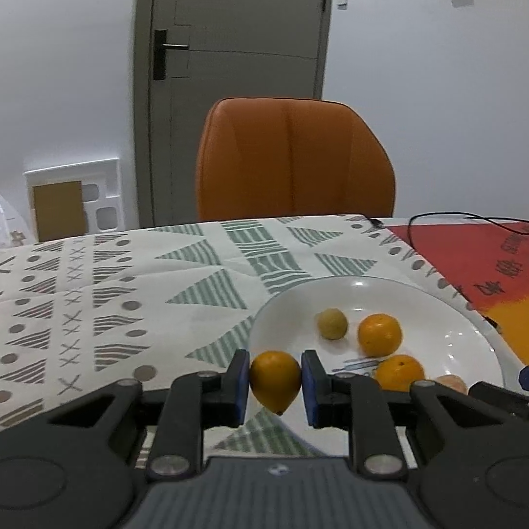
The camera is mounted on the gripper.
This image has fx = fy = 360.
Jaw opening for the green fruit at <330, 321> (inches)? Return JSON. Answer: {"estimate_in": 1.0}
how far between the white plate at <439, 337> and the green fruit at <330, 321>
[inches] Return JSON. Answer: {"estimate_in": 4.0}
